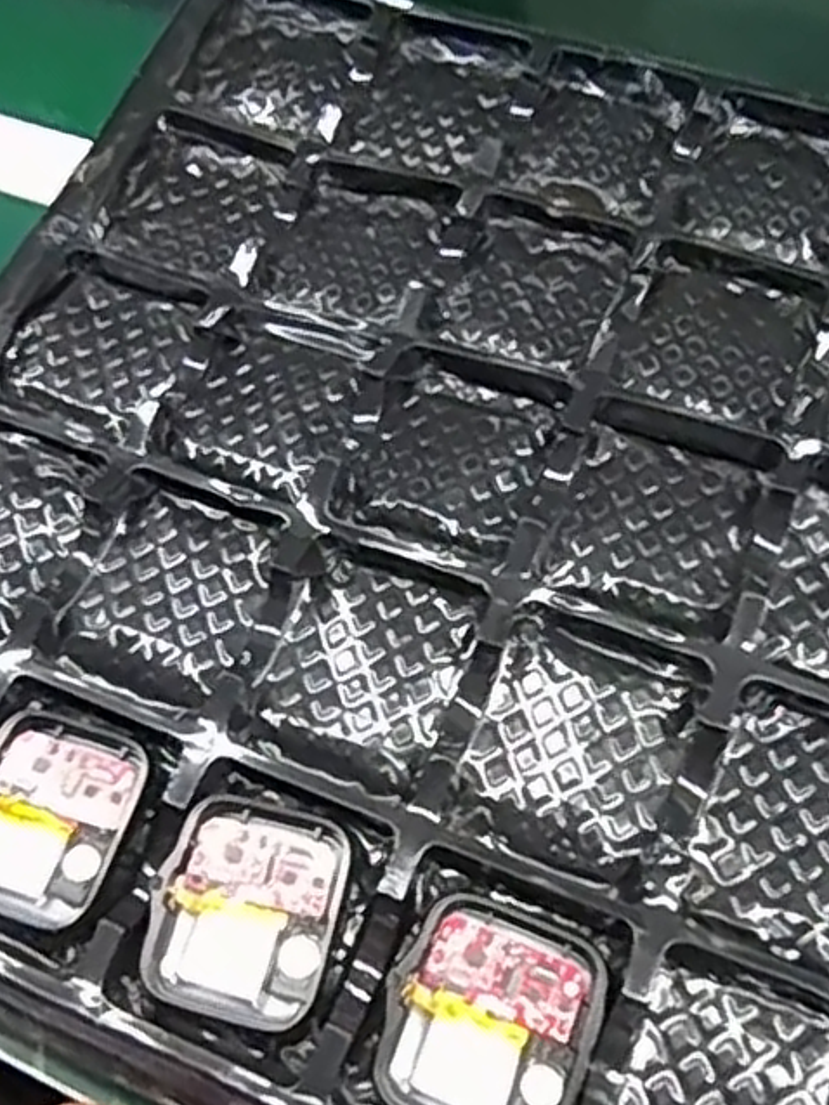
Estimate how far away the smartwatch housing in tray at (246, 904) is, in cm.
21.6
